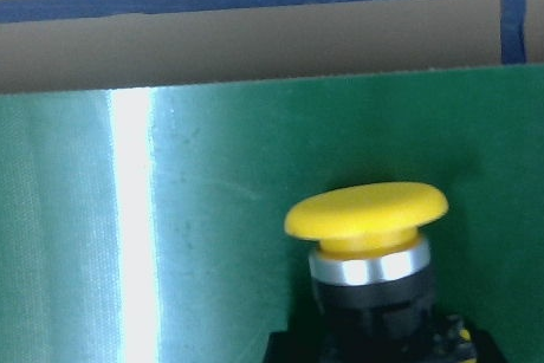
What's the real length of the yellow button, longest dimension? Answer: About 41 millimetres, I think.
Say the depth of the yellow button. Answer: The camera is 131 millimetres from the yellow button.
